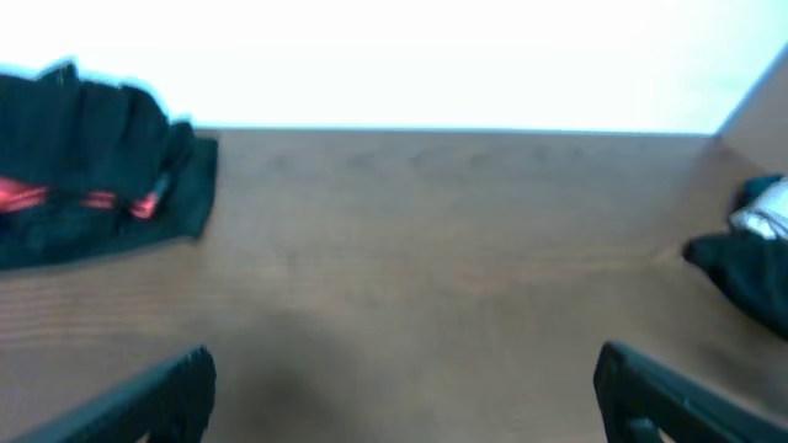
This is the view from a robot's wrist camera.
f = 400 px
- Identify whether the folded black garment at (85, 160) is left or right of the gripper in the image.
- left
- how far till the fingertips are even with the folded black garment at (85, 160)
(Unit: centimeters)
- 27.4 cm
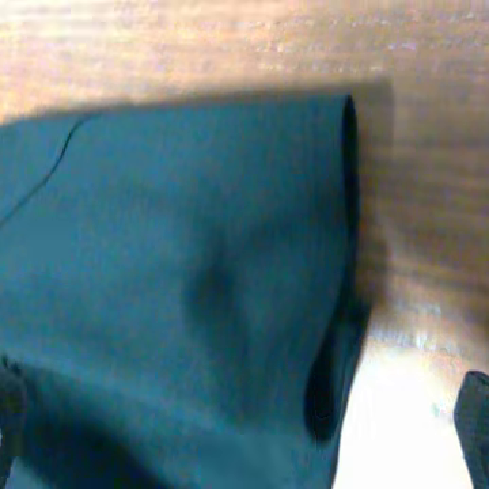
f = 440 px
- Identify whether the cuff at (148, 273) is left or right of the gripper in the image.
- left
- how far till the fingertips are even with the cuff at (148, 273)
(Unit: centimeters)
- 6.0 cm
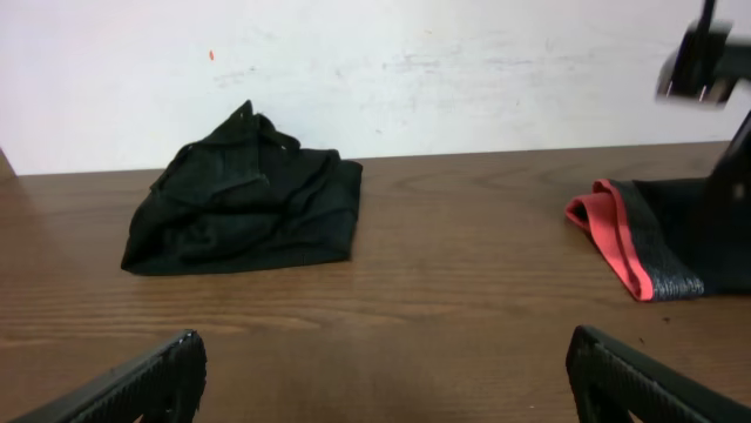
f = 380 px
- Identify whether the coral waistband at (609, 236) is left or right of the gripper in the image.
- right
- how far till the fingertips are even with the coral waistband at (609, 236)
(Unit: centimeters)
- 27.1 cm
